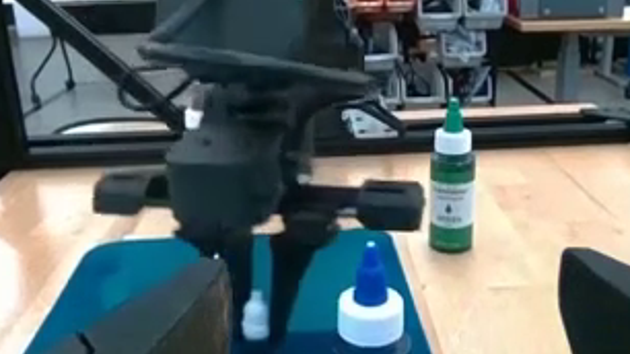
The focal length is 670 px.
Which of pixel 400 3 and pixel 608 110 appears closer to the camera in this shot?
pixel 608 110

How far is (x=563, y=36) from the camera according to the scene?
7.407 ft

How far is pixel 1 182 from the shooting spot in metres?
0.744

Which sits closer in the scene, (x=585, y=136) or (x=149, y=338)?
(x=149, y=338)

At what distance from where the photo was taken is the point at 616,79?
3453 millimetres

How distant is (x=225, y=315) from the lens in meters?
0.096

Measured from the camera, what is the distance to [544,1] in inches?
85.18

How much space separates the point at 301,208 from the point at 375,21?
199.2cm

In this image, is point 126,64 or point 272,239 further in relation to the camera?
point 126,64

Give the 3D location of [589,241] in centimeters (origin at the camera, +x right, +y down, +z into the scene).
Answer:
(22.6, 5.3, 54.1)

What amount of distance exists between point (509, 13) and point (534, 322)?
199.3 centimetres

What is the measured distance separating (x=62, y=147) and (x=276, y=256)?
51.4 cm

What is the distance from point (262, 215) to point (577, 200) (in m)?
0.411

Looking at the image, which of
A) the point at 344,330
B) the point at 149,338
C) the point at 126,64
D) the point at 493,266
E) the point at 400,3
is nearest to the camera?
the point at 149,338

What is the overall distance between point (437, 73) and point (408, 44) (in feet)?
0.478

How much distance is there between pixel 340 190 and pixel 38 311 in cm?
25.6

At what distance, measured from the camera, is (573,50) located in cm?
260.7

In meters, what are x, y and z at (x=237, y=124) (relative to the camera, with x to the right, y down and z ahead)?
(-0.037, -0.025, 0.322)

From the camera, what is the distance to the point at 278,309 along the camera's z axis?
0.382 meters

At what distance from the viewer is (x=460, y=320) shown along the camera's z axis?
1.458 feet

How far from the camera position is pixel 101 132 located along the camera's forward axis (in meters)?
0.820

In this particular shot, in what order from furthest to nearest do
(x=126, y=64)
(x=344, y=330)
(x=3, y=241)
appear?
(x=126, y=64) > (x=3, y=241) > (x=344, y=330)

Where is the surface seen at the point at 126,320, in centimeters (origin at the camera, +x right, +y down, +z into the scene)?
(-2.2, 1.6, 7.8)
